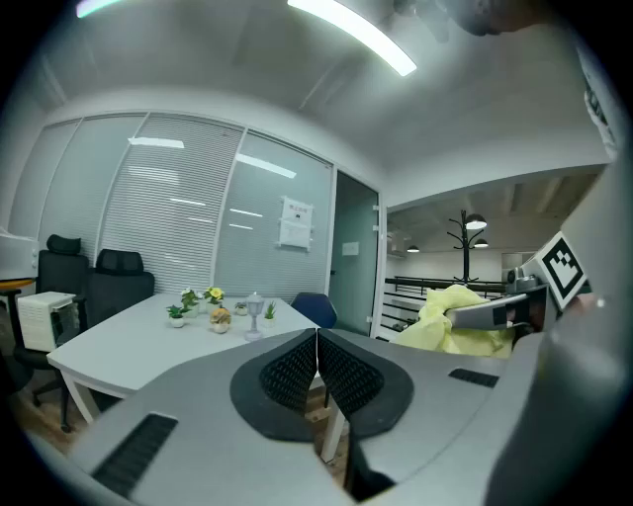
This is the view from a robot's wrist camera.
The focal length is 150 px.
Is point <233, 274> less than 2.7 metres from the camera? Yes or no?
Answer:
Yes
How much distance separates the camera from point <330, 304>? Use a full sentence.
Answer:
In this image, the depth of point <330, 304> is roughly 1.3 metres.
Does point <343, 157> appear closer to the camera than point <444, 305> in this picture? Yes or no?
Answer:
No
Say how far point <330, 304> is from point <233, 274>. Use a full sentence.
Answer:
Measured point to point, point <330, 304> and point <233, 274> are 0.9 metres apart.
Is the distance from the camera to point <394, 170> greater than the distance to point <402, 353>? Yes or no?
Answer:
Yes
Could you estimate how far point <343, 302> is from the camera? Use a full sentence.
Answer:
Looking through the camera, point <343, 302> is about 2.4 metres away.
